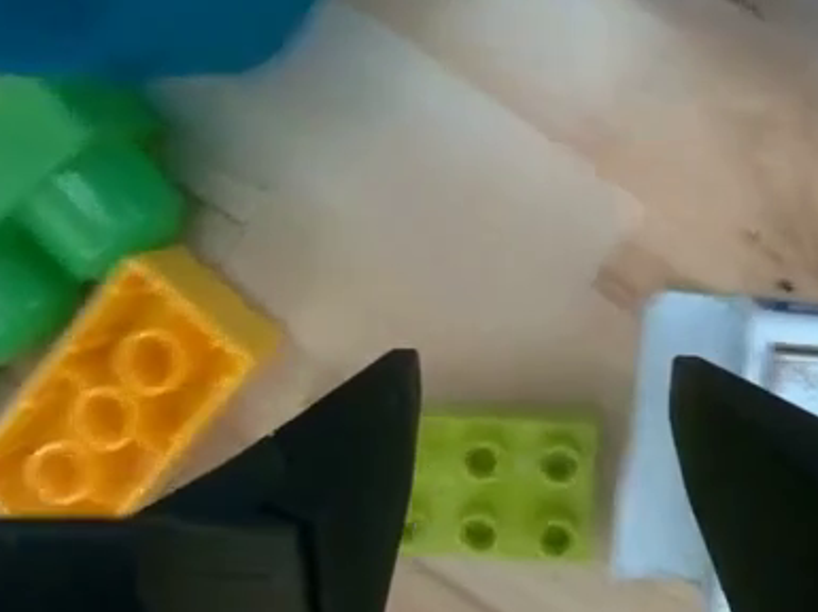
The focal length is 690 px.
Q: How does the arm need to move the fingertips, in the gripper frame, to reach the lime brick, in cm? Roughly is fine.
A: 1 centimeter left, 4 centimeters down, 2 centimeters forward
